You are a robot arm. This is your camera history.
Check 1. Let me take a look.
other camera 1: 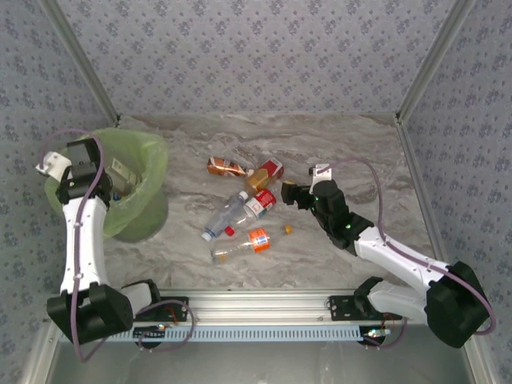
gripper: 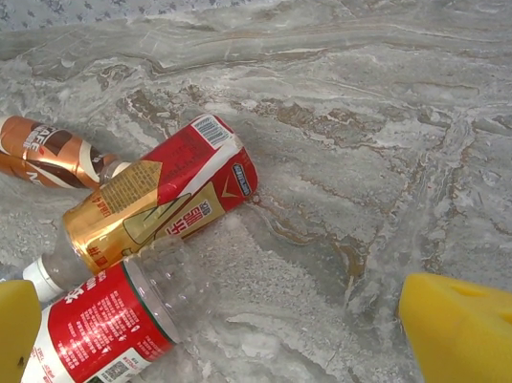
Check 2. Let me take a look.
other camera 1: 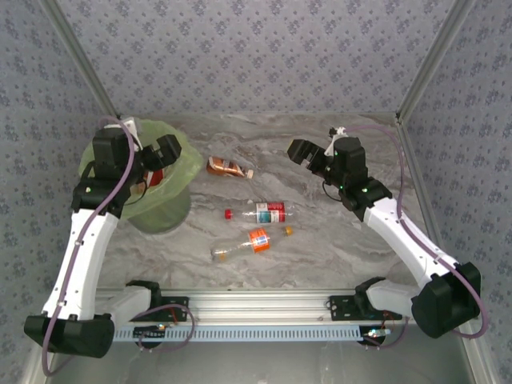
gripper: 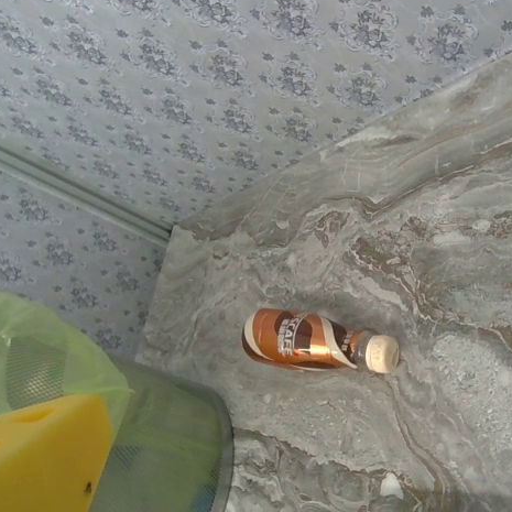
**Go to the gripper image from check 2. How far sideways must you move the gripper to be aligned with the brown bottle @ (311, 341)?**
1 mm left, approximately.

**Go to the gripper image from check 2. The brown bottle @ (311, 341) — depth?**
That's 402 mm.

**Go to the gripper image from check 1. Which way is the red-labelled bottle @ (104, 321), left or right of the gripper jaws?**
Going by the photo, left.

